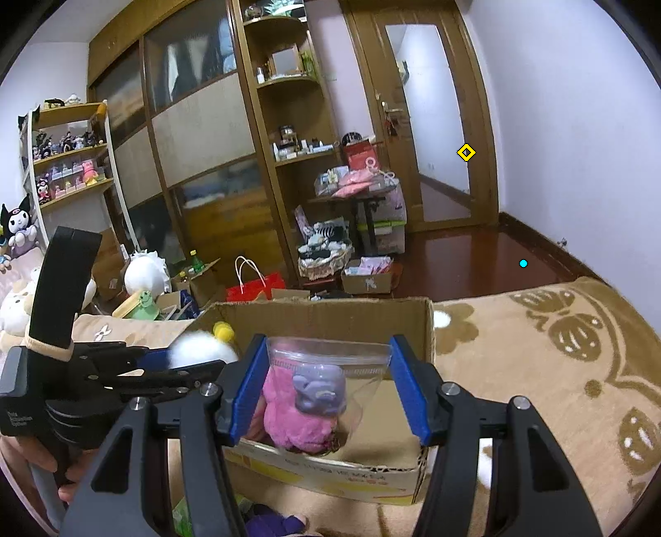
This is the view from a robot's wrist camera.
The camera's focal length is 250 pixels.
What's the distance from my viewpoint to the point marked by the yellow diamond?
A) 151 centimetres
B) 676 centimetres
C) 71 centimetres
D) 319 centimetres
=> A
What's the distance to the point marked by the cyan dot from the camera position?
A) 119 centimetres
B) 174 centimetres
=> A
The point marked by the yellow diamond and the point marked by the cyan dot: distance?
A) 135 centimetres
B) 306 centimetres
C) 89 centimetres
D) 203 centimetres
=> C
